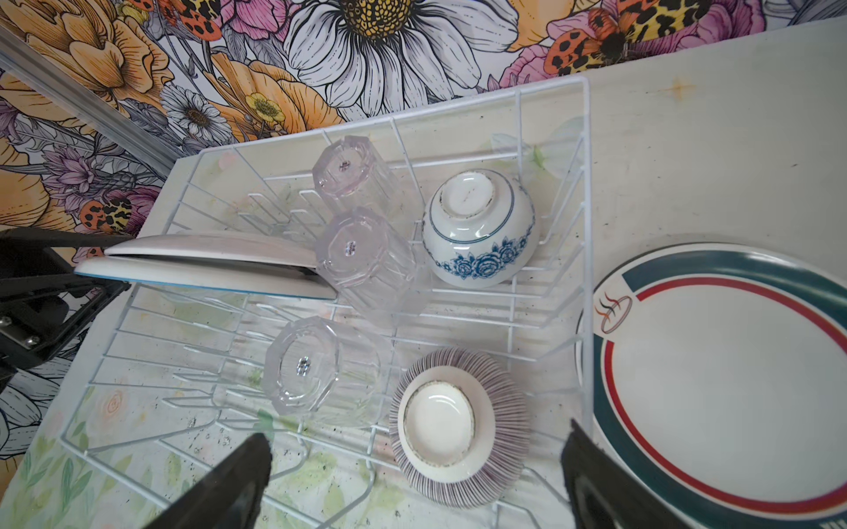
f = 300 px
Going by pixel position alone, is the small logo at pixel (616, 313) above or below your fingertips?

above

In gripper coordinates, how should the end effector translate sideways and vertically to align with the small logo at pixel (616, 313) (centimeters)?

16.7 cm to the right, then 4.4 cm down

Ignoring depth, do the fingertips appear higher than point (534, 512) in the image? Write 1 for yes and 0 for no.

1

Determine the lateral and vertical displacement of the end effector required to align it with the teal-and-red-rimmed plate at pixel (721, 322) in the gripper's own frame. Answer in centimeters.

23.2 cm to the right, then 3.8 cm down

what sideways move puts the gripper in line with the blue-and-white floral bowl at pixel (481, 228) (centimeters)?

5.6 cm to the right

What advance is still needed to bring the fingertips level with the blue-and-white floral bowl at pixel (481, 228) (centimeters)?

17.1 cm

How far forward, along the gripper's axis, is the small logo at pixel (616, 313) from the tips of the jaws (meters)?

0.142 m

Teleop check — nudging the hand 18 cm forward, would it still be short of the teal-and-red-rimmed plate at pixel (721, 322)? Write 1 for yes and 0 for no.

0

